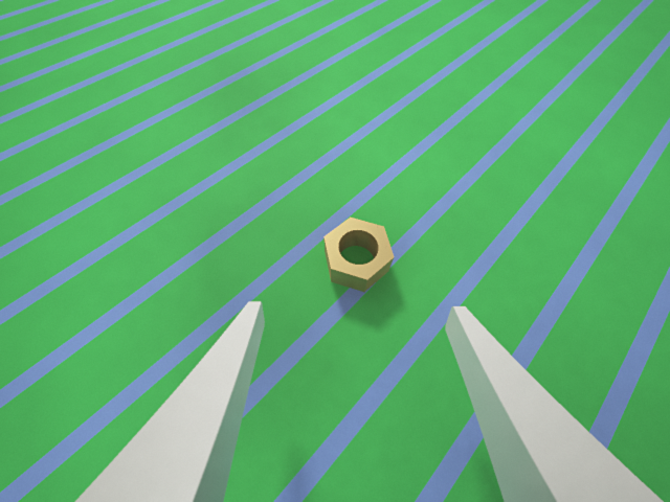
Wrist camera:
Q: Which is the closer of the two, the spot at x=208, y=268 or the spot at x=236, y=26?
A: The spot at x=208, y=268.
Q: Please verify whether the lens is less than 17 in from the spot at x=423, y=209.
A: Yes.
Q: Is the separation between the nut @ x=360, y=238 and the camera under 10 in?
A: Yes.
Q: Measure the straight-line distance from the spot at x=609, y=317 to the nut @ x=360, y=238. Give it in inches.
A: Approximately 5.2 in.
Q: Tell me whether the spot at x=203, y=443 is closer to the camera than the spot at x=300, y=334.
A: Yes.
